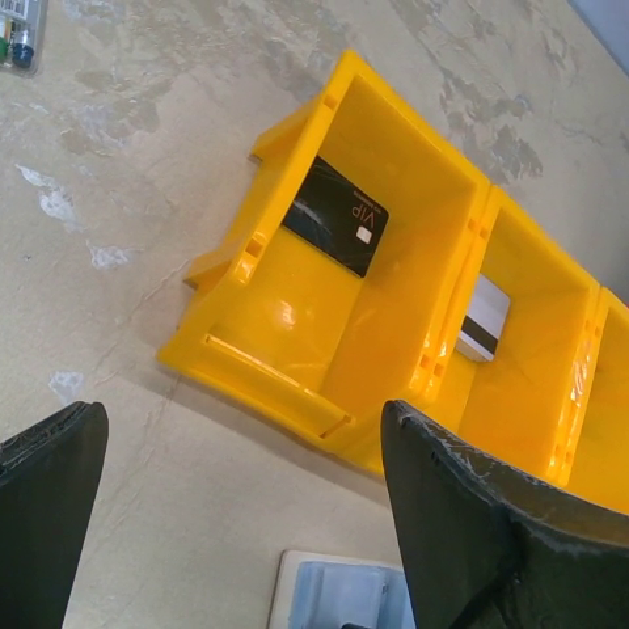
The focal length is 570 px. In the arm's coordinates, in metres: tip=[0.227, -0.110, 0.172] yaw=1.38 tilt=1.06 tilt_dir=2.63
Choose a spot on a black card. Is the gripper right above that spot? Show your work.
Black card: pixel (333, 216)
Where the gripper would land: (95, 407)
Error right in the picture ≈ 0.141 m
Error up in the picture ≈ 0.121 m
Picture right, in the arm's axes = (cos(yaw), sin(yaw)) = (cos(1.38), sin(1.38)) = (0.190, 0.982)
Picture up, in the arm's axes = (-sin(yaw), cos(yaw)) = (-0.982, 0.190)
Move = error right · picture right + error up · picture up = 0.141 · (0.190, 0.982) + 0.121 · (-0.982, 0.190) = (-0.092, 0.161) m
New position = tip + move = (0.227, -0.110) + (-0.092, 0.161) = (0.135, 0.051) m
Distance to move = √((-0.092)² + 0.161²) = 0.185 m
Lined up (within 0.02 m)? 0.185 ≥ 0.02, so no
